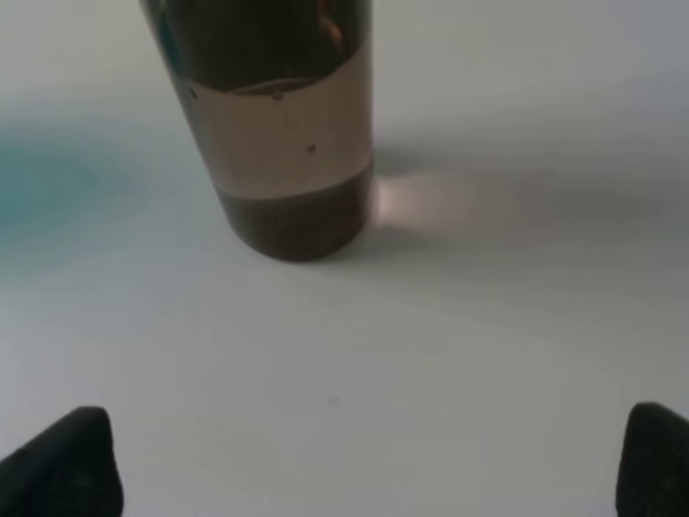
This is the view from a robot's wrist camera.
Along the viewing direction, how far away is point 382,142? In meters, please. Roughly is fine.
Approximately 0.30 m.
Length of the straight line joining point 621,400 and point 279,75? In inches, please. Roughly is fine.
Close to 6 in.
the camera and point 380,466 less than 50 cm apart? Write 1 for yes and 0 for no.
1
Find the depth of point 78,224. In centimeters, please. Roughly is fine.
Its depth is about 28 cm.
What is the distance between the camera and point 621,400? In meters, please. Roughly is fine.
Point 621,400 sits about 0.23 m away.
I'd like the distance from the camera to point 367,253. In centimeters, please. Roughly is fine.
About 27 cm.
